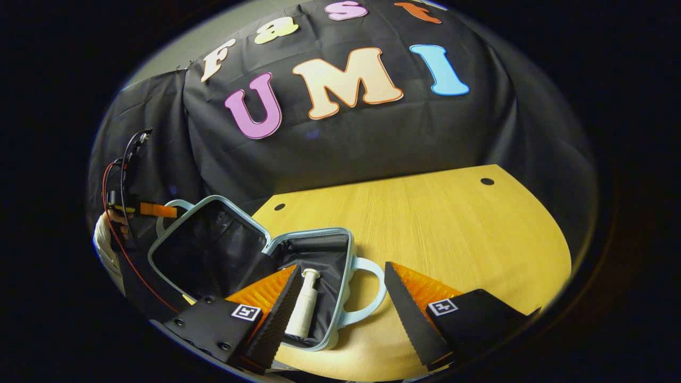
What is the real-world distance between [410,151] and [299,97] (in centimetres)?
48.4

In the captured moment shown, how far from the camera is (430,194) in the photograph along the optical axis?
51.6 cm

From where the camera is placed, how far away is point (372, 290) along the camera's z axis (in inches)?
11.63

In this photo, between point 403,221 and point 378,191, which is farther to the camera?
point 378,191

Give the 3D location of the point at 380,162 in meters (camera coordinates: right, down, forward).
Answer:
(0.157, -0.149, 0.640)

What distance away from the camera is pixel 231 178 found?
775 millimetres

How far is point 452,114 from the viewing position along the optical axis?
0.462 metres

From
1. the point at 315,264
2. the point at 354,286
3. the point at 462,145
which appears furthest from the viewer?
the point at 462,145

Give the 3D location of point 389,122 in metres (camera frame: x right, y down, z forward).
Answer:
(0.176, -0.301, 0.541)

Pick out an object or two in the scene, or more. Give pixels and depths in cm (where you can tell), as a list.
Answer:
- wooden table (452, 239): 33.7 cm
- raised lid (207, 250)
- pump bottle (302, 308): 25.1 cm

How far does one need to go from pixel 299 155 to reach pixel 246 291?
64.3 cm

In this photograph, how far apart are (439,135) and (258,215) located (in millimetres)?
853

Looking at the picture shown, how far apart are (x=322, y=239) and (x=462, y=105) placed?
725mm

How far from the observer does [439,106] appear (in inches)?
18.15

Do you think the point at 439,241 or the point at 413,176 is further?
the point at 413,176

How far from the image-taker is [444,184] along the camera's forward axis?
21.20 inches

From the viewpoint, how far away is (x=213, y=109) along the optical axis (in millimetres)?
553

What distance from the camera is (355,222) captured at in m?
0.501
